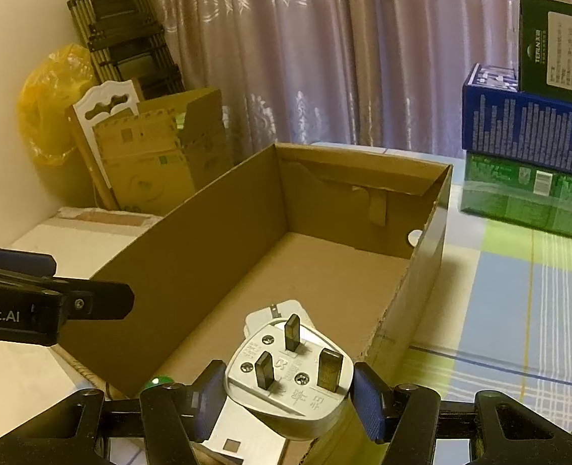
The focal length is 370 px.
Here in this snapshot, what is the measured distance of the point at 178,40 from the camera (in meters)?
1.72

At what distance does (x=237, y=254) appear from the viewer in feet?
1.41

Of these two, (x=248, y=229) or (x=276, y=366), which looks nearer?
(x=276, y=366)

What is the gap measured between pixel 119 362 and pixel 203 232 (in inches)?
5.97

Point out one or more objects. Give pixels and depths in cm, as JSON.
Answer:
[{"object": "white three-pin plug", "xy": [291, 382], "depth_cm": 12.5}]

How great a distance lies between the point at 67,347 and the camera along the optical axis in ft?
0.81

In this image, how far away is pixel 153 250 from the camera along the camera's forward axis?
0.32 metres

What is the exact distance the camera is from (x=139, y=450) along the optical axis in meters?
0.26

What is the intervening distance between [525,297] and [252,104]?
1608 millimetres

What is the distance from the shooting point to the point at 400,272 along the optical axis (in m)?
0.42

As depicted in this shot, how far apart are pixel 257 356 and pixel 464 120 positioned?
428 millimetres

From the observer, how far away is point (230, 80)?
1.71 m

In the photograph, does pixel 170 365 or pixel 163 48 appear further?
pixel 163 48

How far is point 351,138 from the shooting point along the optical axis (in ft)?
5.30

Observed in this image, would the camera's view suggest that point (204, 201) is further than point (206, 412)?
Yes

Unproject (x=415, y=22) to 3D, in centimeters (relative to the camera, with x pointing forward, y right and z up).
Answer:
(122.1, 48.3, 81.7)

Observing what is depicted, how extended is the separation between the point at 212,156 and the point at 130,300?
44.21 inches

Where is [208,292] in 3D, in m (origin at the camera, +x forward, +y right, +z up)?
(0.396, -0.083, -0.063)
